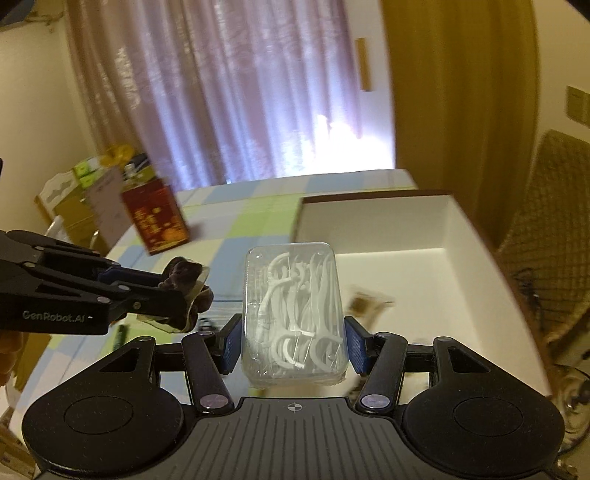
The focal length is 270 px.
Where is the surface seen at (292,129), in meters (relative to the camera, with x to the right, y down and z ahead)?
(-0.006, -0.735, 1.493)

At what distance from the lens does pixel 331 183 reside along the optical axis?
0.706 meters

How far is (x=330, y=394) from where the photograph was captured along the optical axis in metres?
0.267

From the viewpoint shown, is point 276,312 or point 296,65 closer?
point 276,312

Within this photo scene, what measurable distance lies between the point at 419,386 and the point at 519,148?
823 mm

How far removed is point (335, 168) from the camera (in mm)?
1613

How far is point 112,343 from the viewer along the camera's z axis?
0.398 metres

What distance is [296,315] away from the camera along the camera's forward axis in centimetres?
13.4

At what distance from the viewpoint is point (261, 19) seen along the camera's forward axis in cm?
107.2

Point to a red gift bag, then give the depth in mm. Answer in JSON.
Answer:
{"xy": [157, 220], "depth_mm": 541}

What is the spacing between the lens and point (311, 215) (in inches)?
17.28

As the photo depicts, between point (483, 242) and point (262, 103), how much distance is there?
4.853 feet

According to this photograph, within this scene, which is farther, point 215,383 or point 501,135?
point 501,135

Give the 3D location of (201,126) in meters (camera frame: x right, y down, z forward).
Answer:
(-0.545, -0.769, 1.454)

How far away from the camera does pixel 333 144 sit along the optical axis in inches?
59.61

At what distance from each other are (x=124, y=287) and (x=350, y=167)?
1.602m

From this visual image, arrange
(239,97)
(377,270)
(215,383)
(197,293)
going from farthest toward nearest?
(239,97) > (377,270) > (197,293) > (215,383)

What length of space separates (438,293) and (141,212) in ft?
1.899
